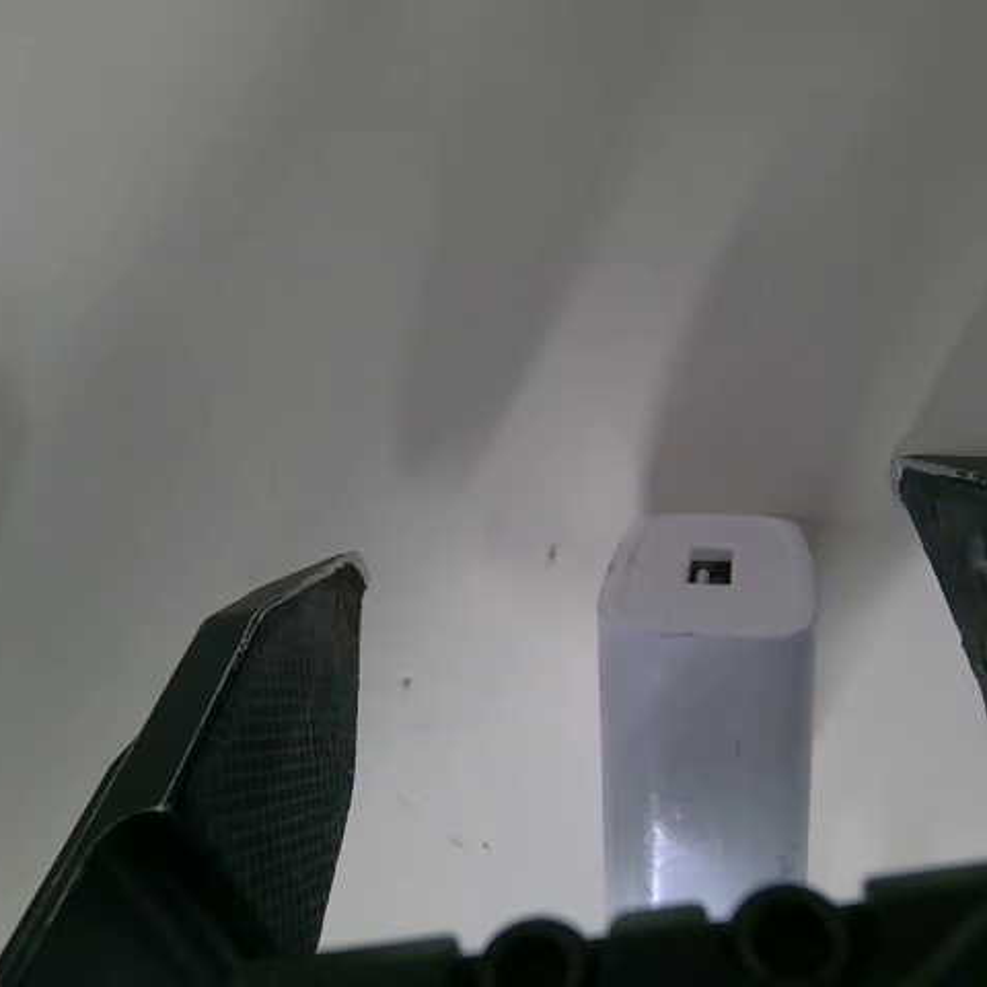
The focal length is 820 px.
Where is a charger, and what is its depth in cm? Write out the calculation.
Position in the image: (710, 720)
Edges: (601, 715), (811, 715)
Size in pixels = 811 - 601 = 210 px
True size ≈ 2.2 cm
Depth = focal length · true size / size in pixels = 820 · 2.2 / 210 = 8.6 cm
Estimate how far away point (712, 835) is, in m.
0.085
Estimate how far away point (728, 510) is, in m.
0.111
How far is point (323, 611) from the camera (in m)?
0.091
